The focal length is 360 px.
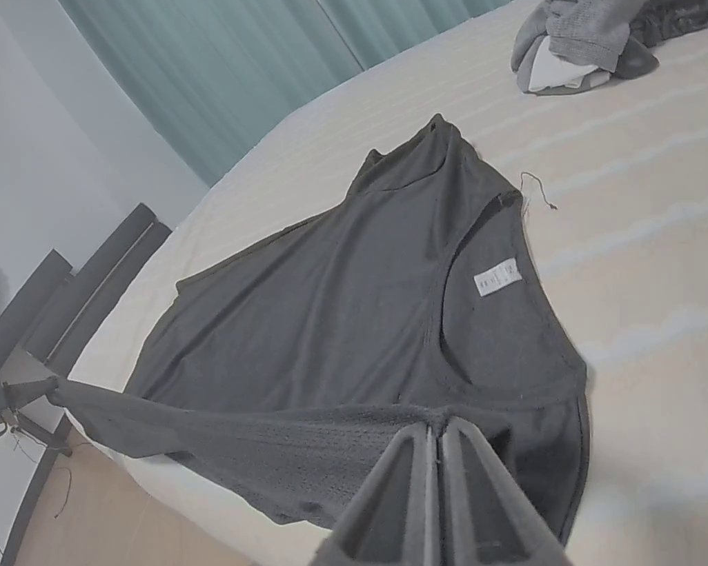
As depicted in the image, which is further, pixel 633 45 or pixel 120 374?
pixel 120 374

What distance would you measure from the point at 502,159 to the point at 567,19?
18.2cm

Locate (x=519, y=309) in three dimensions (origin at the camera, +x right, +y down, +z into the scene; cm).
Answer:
(10.4, 1.8, 21.0)

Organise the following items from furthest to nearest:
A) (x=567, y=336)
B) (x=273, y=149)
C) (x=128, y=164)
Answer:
(x=128, y=164) → (x=273, y=149) → (x=567, y=336)

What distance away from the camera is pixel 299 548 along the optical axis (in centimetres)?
20.2

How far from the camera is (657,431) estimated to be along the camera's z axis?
11.9 cm

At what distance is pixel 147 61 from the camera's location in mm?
1946

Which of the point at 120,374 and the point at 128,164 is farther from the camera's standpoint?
the point at 128,164

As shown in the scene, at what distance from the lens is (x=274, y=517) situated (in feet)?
0.722

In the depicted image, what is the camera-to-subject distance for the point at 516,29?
0.629 metres

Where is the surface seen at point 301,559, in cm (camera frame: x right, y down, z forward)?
(-3.9, 17.2, 19.9)

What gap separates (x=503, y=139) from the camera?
345 millimetres

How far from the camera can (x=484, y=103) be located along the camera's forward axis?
434mm

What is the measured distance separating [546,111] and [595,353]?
0.300 metres

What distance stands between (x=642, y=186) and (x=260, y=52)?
203.7 cm

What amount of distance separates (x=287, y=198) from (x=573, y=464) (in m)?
0.595

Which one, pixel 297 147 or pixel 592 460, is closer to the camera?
pixel 592 460

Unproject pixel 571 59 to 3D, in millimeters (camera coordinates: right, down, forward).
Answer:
(230, -243, 296)

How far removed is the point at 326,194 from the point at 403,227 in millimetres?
226

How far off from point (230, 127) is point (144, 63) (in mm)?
742

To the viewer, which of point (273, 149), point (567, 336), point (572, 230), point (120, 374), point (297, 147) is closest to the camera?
point (567, 336)

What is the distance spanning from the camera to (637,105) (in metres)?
0.247

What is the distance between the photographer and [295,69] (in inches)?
67.66
